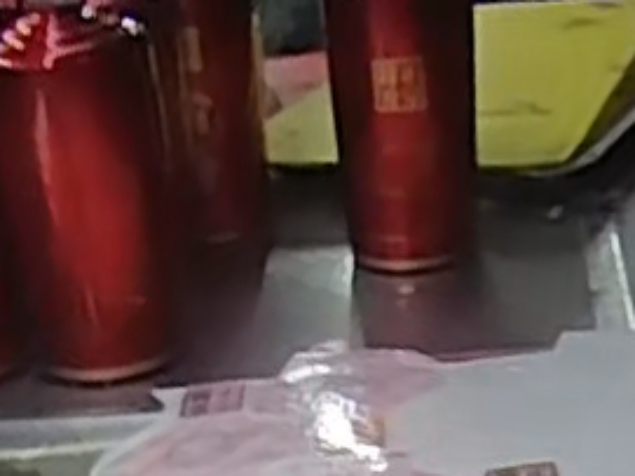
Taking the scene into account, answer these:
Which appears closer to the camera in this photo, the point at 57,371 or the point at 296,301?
the point at 57,371

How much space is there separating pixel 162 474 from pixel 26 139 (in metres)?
0.168

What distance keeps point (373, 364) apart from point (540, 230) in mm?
241

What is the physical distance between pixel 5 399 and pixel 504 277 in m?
0.272

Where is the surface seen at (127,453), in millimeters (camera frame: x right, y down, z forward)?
(-81, 92, 634)

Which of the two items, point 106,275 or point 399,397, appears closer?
point 399,397

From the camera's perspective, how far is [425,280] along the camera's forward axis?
802 millimetres

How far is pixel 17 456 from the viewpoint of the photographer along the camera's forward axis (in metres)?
0.655

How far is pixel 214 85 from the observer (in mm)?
798

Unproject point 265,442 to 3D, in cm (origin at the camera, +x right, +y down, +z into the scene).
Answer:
(-2.2, 8.6, 62.0)

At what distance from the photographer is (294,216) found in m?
0.892

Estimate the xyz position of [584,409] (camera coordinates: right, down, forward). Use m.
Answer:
(0.114, 0.073, 0.621)

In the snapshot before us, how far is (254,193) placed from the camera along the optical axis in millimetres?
884

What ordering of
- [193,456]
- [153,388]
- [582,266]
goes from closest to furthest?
1. [193,456]
2. [153,388]
3. [582,266]

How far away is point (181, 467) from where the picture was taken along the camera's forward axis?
2.002 ft

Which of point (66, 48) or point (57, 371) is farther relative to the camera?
point (57, 371)

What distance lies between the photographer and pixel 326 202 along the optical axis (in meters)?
0.870

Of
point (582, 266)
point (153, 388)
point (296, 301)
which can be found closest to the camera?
point (153, 388)

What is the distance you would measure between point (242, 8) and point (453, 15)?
142 mm

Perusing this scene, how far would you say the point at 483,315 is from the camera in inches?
28.88

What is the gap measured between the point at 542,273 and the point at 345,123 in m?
0.138

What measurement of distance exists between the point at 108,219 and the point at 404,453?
0.198m

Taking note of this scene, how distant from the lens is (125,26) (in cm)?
64.7
